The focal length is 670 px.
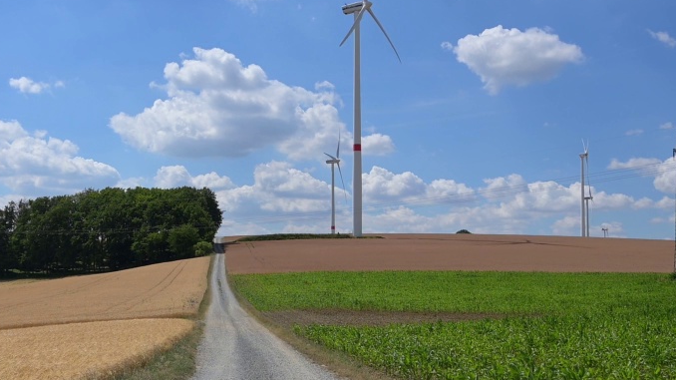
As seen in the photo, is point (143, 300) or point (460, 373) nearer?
point (460, 373)

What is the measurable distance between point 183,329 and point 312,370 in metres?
13.0

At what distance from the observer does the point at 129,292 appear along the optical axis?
62.9 metres

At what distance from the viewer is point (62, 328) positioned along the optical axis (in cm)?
3581

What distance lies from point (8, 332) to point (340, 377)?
22413mm

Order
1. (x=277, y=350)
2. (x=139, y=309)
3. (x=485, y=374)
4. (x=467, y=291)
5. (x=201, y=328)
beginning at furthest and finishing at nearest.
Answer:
(x=467, y=291) > (x=139, y=309) > (x=201, y=328) > (x=277, y=350) > (x=485, y=374)

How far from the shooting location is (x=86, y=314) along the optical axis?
1805 inches

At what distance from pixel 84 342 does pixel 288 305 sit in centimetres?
2794

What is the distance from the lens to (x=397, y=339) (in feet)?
91.2

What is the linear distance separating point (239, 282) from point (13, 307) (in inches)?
1027

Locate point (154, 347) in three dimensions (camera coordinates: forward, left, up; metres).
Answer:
(25.15, 7.23, -6.21)

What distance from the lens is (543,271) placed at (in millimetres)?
79324

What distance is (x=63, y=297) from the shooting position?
6425 cm

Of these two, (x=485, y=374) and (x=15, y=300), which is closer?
(x=485, y=374)

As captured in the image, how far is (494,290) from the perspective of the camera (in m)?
61.7

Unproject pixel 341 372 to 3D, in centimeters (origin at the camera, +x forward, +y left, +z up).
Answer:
(2318, -9, -642)

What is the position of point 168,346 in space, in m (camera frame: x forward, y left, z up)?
(26.85, 7.11, -6.57)

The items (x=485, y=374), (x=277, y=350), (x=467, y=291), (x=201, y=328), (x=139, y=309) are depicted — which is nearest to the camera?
(x=485, y=374)

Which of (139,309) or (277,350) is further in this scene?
(139,309)

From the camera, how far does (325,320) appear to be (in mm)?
44901

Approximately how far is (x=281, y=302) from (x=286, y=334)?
18116 millimetres

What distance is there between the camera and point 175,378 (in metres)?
20.1

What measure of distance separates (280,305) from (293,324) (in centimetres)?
1363
